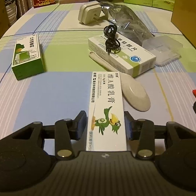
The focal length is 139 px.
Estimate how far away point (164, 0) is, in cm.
48.4
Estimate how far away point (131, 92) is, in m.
0.178
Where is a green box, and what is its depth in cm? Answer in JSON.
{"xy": [27, 57], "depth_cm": 20.4}
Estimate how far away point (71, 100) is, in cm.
18.6
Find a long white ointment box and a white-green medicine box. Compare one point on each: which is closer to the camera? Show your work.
Long white ointment box: at (106, 99), depth ≈ 15.2 cm
White-green medicine box: at (126, 55), depth ≈ 22.1 cm
Comparison: 15.2 < 22.1
Closer to the camera: long white ointment box
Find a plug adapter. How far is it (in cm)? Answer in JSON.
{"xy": [89, 12], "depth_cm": 32.6}
